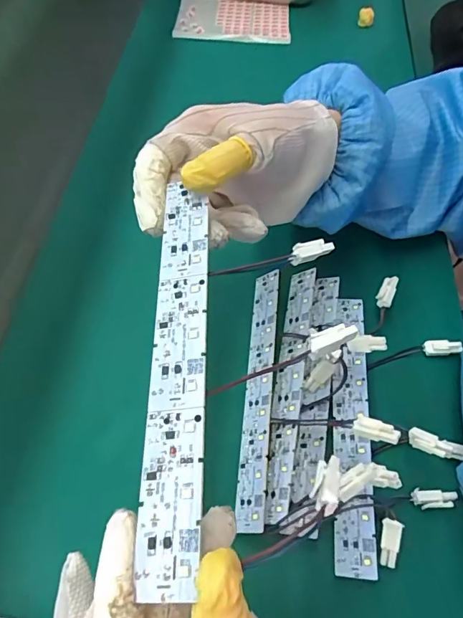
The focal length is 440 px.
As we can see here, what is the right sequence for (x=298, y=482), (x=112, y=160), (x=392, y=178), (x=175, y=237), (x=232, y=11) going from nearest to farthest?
(x=175, y=237)
(x=298, y=482)
(x=392, y=178)
(x=112, y=160)
(x=232, y=11)

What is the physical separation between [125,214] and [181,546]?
0.369m

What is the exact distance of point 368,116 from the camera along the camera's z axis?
0.282 m

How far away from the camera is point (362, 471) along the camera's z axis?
23.1 centimetres

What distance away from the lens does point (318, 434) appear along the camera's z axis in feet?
0.968

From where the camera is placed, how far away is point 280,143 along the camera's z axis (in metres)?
0.245

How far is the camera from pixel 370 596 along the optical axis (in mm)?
273

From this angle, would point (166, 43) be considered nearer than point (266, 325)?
No

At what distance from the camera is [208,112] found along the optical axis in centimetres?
25.5

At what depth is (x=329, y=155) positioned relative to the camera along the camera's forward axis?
0.280 m

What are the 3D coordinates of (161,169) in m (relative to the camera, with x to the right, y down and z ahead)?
(-0.039, -0.077, 0.246)

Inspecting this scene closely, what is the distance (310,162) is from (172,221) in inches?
4.13

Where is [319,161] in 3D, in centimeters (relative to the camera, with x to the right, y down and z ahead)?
(5.5, -9.3, 28.0)

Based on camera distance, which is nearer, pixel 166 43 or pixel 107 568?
pixel 107 568

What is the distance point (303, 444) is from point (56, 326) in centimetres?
22.8

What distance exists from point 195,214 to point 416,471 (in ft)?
0.713

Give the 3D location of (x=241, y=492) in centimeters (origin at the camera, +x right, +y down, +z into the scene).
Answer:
(0.6, 11.7, 28.4)

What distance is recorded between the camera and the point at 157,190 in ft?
0.779

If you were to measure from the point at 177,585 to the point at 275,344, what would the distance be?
20.0 centimetres

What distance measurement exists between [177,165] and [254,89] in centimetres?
38.2

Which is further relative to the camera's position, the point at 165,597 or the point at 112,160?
the point at 112,160

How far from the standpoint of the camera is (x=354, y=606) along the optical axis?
0.272 m

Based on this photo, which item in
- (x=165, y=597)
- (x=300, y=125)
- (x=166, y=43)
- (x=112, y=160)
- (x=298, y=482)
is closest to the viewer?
(x=165, y=597)
